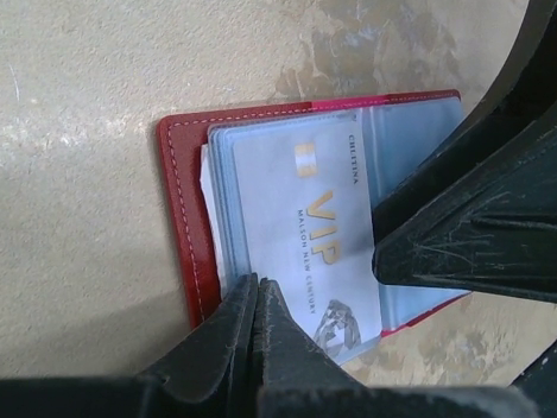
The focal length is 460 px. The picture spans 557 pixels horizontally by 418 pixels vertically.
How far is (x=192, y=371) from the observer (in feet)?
0.253

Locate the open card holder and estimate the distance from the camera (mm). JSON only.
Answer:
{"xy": [187, 209], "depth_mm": 142}

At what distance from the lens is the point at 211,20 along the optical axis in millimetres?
151

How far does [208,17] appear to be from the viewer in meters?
0.151

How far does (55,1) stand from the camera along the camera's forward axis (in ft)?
0.403

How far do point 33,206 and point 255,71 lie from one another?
3.31 inches

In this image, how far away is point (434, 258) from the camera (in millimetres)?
148

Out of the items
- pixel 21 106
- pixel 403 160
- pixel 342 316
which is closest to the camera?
pixel 21 106

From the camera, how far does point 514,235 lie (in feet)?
0.474

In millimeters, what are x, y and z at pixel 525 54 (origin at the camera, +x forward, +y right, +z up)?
(171, 92, 58)

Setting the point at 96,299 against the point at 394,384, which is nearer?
the point at 96,299

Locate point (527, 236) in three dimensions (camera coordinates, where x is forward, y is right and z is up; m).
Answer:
(0.144, 0.079, -0.009)

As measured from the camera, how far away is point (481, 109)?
0.178 metres

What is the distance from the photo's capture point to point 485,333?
0.262m

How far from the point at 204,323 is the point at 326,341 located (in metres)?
0.077

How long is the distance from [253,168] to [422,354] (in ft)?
0.453

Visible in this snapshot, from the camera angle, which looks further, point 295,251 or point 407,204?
point 407,204

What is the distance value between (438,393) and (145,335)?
0.398 ft
